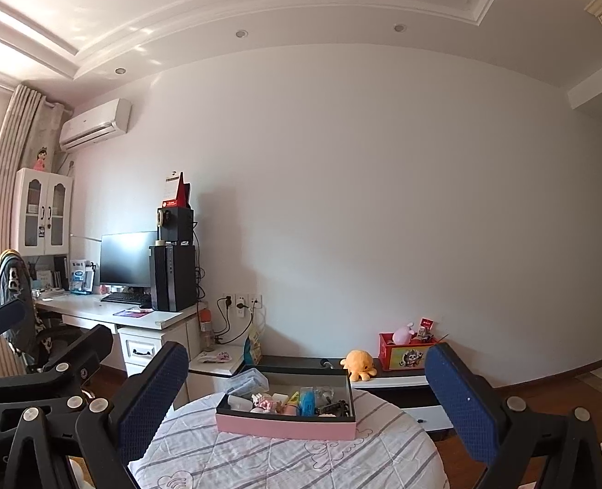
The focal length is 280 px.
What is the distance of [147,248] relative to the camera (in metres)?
1.634

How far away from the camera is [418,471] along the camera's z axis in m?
0.328

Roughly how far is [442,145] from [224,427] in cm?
190.9

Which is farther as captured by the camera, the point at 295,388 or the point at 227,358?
the point at 227,358

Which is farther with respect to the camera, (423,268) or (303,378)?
(423,268)

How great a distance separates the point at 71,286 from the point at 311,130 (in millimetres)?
2288

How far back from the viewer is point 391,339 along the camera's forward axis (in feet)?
5.101

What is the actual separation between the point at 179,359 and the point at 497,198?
2065 millimetres

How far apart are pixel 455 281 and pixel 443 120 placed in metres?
1.093

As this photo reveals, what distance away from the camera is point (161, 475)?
12.00 inches

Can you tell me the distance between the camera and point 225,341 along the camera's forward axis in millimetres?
1692

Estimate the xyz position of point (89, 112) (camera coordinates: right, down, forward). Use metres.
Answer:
(-1.831, -1.184, 1.752)

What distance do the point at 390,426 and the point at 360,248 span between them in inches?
49.05

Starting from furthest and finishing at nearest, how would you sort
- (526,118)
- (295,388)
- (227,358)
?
(526,118) → (227,358) → (295,388)

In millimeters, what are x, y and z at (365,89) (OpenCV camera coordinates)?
(436, -1075, 1706)

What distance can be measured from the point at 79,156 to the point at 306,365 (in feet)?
8.627

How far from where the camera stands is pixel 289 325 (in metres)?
1.684

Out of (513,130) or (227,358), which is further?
(513,130)

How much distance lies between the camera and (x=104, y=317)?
124.1 centimetres

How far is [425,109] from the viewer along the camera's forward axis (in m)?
1.659

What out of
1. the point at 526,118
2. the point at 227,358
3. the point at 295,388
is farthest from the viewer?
the point at 526,118

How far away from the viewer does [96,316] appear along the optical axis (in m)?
1.247

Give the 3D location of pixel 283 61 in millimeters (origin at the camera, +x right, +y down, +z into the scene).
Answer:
(-129, -1351, 1771)
